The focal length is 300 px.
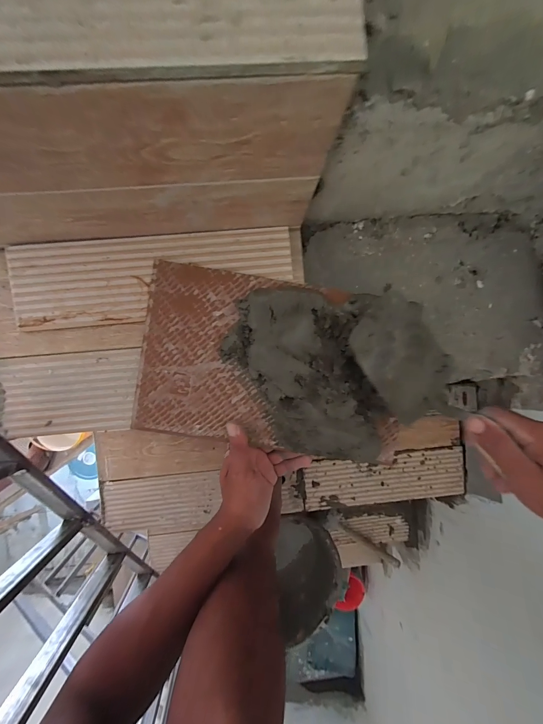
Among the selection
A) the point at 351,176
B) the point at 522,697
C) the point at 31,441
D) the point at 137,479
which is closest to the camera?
the point at 351,176

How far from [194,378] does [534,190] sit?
1.605ft

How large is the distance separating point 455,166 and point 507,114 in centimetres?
6.4

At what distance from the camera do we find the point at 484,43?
213 mm

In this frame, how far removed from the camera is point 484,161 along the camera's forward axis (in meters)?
0.312

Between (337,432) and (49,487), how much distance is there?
15.70 inches

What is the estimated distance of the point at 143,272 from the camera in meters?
0.360

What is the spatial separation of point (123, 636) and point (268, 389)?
30.9 centimetres

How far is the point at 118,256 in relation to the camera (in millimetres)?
363

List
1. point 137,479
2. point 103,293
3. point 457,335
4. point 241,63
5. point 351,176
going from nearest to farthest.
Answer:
point 241,63 → point 351,176 → point 103,293 → point 457,335 → point 137,479

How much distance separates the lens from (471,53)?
8.52 inches

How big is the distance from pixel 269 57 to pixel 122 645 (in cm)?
51.5

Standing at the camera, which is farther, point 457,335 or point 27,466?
point 457,335

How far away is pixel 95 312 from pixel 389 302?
0.340 m

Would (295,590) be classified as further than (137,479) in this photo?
Yes

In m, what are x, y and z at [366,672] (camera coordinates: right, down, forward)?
(0.479, 1.572, 1.504)

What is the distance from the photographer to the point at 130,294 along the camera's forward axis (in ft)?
1.188

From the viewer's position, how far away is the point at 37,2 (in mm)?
158

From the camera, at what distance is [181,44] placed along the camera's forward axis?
0.163 metres

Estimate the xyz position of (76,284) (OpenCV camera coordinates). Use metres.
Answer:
(-0.234, -0.092, 0.353)

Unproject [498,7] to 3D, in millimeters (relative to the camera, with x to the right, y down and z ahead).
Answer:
(150, -235, 207)

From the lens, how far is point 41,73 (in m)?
0.160
